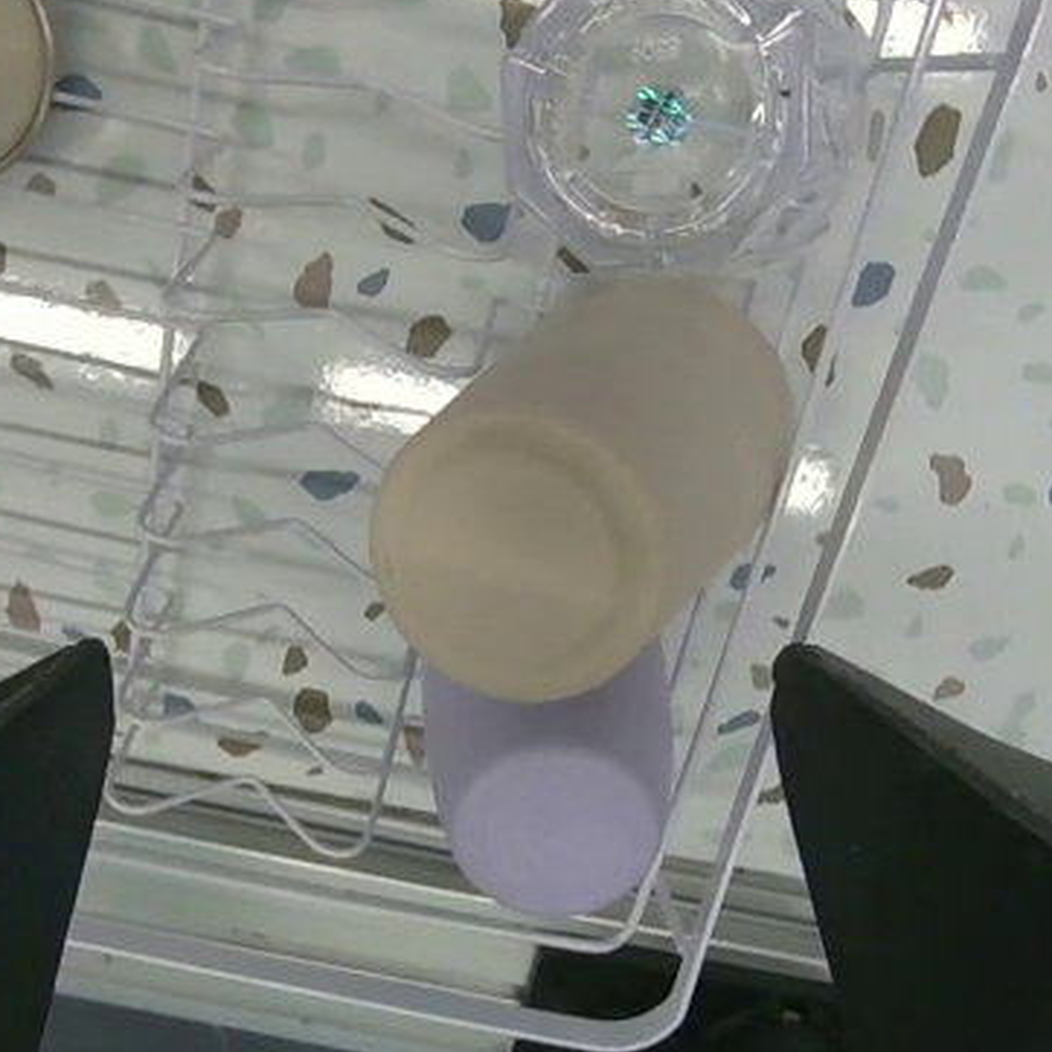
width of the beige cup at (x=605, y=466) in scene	2.3 inches
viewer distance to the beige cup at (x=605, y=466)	8.2 inches
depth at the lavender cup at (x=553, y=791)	10.9 inches
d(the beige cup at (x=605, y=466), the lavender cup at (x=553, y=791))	4.0 inches
